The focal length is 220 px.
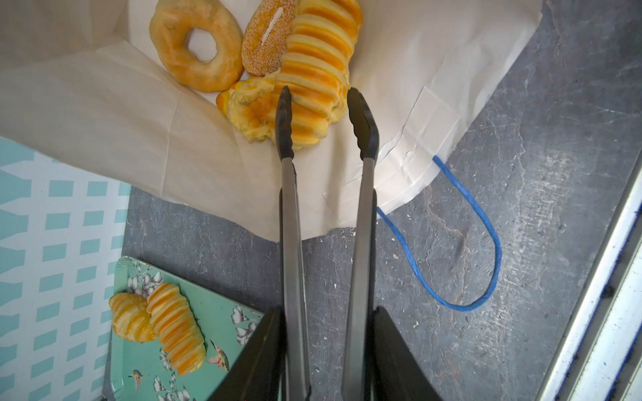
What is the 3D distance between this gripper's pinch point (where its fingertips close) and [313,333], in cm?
25.7

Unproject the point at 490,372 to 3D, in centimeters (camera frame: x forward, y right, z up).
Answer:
(23.3, 17.2, -17.4)

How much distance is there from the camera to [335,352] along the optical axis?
30.1 centimetres

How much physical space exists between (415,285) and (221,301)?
0.309 m

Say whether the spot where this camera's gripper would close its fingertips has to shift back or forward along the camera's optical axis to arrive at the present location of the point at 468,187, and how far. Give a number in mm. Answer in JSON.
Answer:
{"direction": "forward", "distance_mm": 144}

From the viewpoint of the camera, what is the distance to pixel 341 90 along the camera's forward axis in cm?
20.0

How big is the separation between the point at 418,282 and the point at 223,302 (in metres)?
0.309

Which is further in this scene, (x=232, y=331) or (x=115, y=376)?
(x=115, y=376)

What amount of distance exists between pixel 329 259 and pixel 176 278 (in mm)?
315

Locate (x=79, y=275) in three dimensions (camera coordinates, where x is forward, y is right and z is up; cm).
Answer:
(47.8, -52.6, -16.3)

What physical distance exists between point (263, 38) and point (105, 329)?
2.421 ft

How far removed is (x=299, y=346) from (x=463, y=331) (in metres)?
0.243

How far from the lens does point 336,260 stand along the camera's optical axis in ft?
0.978

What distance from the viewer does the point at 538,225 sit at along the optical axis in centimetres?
21.6

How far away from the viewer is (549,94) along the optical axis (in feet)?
0.695

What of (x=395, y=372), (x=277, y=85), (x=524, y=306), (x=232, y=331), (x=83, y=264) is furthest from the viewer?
(x=83, y=264)

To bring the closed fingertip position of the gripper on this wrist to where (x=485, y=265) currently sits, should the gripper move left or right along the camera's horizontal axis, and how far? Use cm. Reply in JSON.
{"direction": "right", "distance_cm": 16.8}

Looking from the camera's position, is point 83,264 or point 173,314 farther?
point 83,264

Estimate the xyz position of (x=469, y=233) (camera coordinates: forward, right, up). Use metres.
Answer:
(0.239, 0.153, -0.039)

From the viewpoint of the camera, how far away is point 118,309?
42.6 centimetres

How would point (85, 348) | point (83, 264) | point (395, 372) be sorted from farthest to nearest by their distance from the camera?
point (85, 348), point (83, 264), point (395, 372)

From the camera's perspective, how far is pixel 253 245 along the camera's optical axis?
35.3 cm

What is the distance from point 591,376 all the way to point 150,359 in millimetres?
669

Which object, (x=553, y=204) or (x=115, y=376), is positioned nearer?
(x=553, y=204)

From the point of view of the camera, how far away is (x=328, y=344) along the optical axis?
1.000 ft

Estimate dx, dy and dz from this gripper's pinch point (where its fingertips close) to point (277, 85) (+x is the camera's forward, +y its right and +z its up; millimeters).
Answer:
(100, -41, 139)

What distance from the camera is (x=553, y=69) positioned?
0.690 ft
